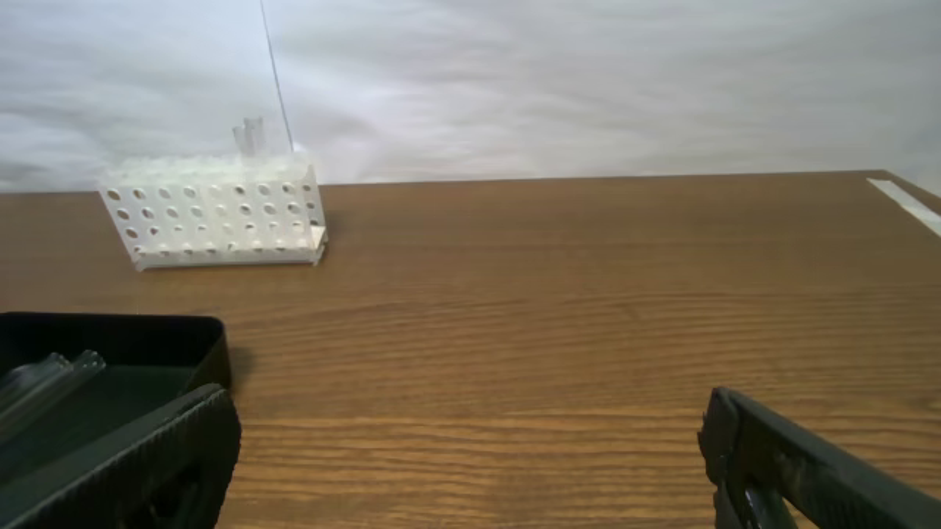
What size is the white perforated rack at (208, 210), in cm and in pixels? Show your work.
Physical size ≈ 18.9 cm
Opposite edges: (110, 215), (320, 206)
Apparent size = sqrt((320 - 110)^2 + (215 - 206)^2) = 210 px
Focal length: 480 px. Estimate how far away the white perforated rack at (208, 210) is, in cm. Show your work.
Distance = focal length * physical size / apparent size = 480 * 18.9 / 210 = 43.2 cm
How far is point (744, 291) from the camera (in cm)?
40.9
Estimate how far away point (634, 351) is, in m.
0.351
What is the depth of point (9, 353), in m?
0.340
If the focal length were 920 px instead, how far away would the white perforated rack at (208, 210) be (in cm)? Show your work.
Distance = focal length * physical size / apparent size = 920 * 18.9 / 210 = 82.8 cm
